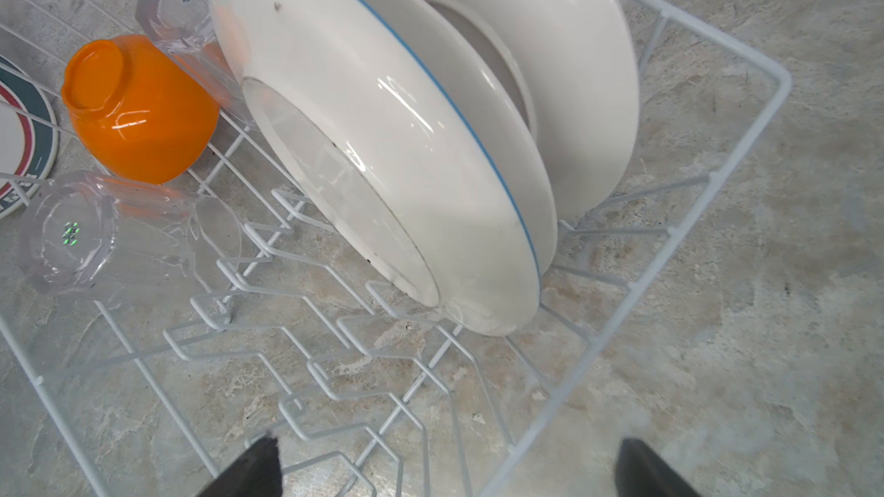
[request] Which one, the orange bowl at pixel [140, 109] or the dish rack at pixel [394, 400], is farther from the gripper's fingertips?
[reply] orange bowl
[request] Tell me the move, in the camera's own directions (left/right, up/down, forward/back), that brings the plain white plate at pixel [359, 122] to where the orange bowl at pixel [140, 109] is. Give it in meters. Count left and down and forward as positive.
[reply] 0.194, -0.054, 0.166
